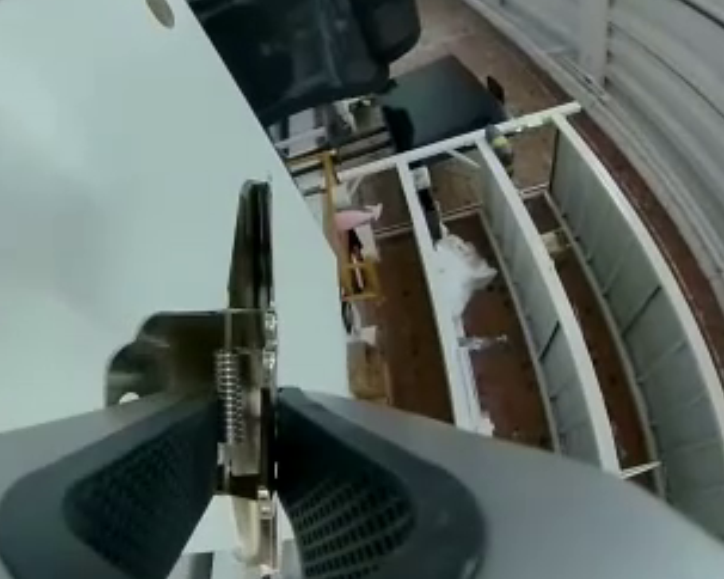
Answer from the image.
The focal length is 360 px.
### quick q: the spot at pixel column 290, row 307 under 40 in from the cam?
yes

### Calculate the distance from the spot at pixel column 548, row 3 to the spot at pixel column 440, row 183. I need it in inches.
approximately 87.6 in

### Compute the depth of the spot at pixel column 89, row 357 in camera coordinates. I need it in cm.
approximately 18.3 cm

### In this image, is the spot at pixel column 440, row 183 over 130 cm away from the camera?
yes

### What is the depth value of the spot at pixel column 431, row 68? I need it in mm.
approximately 2547 mm

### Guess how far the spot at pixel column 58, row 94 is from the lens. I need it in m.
approximately 0.161 m

